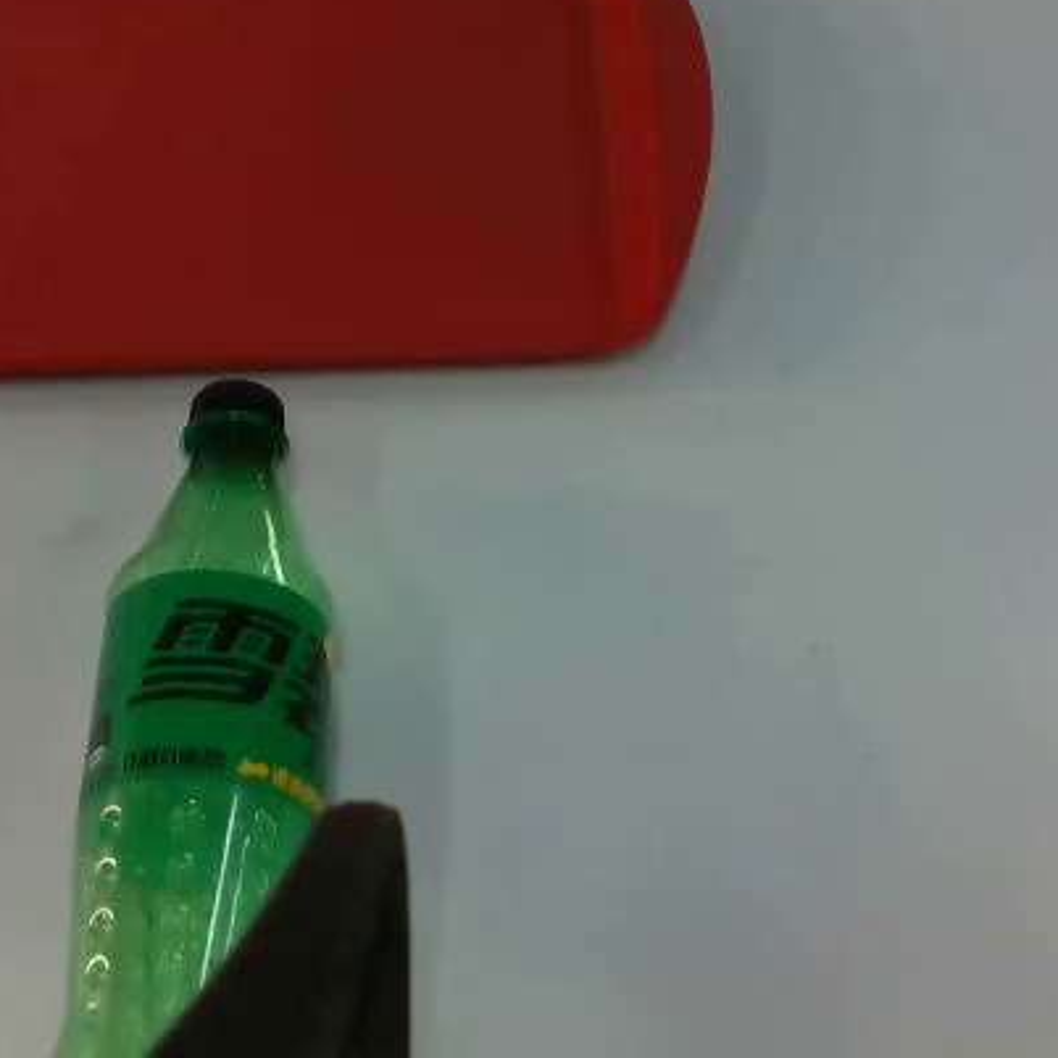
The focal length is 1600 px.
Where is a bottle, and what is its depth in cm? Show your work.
Location: (206, 748)
Endpoints: (94, 712), (322, 735)
Apparent size = sqrt((322 - 94)**2 + (735 - 712)**2) = 229 px
Real size ~ 5.6 cm
Distance from the camera = focal length * real size / apparent size = 1600 * 5.6 / 229 = 39.1 cm
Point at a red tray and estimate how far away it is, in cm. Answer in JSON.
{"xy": [288, 138], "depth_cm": 61.5}
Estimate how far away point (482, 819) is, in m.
0.425
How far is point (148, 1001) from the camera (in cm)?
34.9
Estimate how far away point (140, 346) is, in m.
0.541
